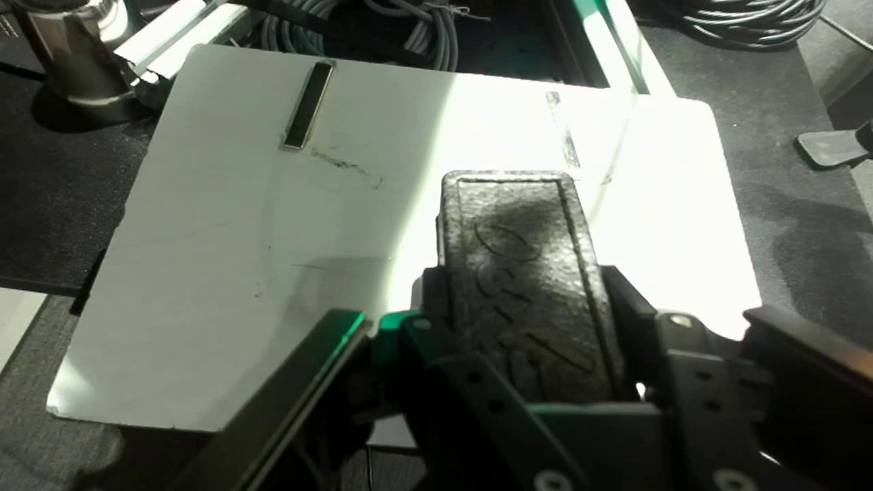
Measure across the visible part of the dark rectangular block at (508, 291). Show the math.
Physical size ≈ 4.7 cm
Opposite edges: (448, 306), (599, 270)
Size in the image = √((599 − 448)² + (306 − 270)²) = 155 px
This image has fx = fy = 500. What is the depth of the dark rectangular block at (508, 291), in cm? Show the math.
Distance from the camera = focal length × physical size ÷ size in the image = 500 × 4.7 ÷ 155 = 15.2 cm
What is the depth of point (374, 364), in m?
0.12
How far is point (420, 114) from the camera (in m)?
0.27
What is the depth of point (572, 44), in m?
0.35
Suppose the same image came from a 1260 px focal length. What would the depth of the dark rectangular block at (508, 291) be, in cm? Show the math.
Distance from the camera = focal length × physical size ÷ size in the image = 1260 × 4.7 ÷ 155 = 38.2 cm
